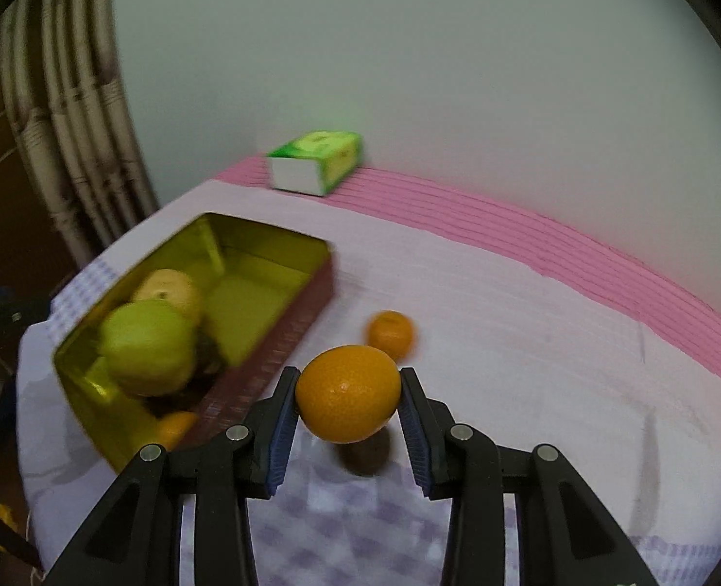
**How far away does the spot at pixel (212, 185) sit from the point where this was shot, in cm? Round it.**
46 centimetres

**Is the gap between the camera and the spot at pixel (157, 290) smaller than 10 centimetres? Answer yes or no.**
no

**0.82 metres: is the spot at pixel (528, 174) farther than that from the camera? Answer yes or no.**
no

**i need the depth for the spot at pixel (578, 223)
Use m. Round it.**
0.35 metres

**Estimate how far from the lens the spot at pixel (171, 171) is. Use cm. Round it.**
78 centimetres

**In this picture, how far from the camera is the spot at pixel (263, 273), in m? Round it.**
0.29 metres

